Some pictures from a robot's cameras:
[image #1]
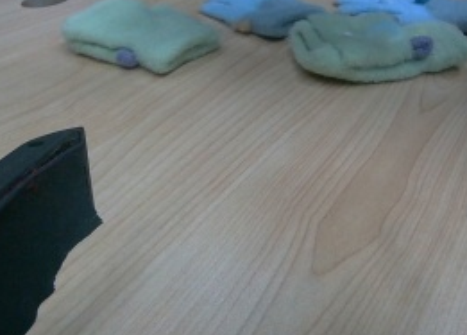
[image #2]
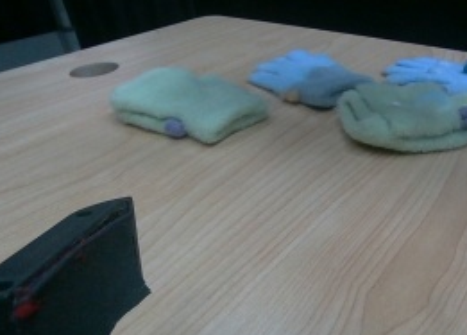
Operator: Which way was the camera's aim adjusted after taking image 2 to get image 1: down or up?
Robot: down
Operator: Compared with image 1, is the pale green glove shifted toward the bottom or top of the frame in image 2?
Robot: bottom
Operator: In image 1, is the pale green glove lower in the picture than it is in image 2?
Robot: no
